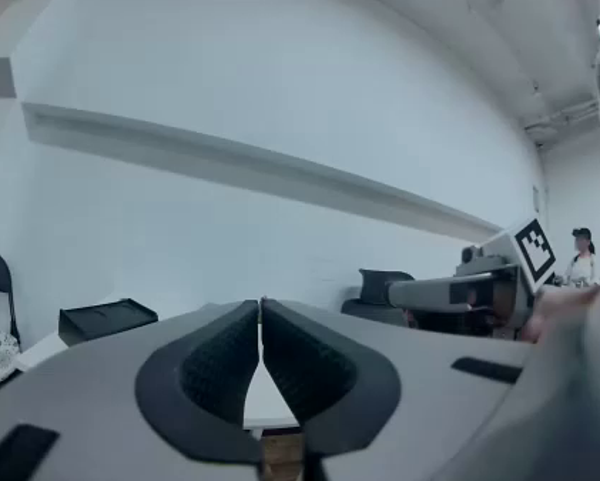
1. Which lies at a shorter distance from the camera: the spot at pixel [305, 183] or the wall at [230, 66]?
The wall at [230, 66].
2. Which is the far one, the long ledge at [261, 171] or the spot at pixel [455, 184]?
The spot at pixel [455, 184].
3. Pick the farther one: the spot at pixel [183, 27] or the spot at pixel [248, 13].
The spot at pixel [248, 13].
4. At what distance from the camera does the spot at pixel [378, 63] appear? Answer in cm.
Around 101.7 centimeters.
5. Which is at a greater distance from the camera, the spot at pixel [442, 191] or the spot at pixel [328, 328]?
The spot at pixel [442, 191].
